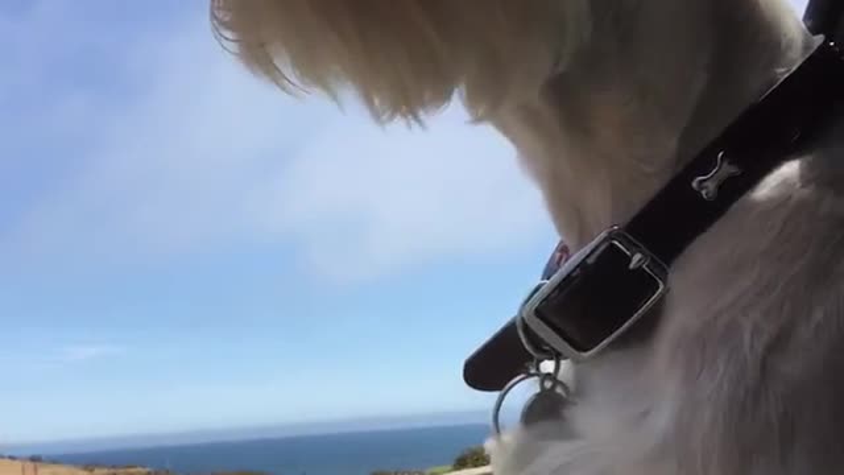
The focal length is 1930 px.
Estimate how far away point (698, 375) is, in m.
0.49
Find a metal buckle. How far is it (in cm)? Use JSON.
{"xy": [576, 277], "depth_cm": 52.1}
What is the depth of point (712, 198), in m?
0.51
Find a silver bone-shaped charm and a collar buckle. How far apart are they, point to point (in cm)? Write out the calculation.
Silver bone-shaped charm: pixel (715, 177), depth ≈ 50.7 cm
Collar buckle: pixel (595, 296), depth ≈ 51.7 cm
Gap across the image ≈ 4.4 cm
Depth gap = 51.7 - 50.7 = 1.0 cm
Straight-line distance = √(gap across the image² + depth gap²) = √(4.4² + 1.0²) = 4.5 cm
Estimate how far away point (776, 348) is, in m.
0.49
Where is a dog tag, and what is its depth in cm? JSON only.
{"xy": [545, 407], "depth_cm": 53.8}
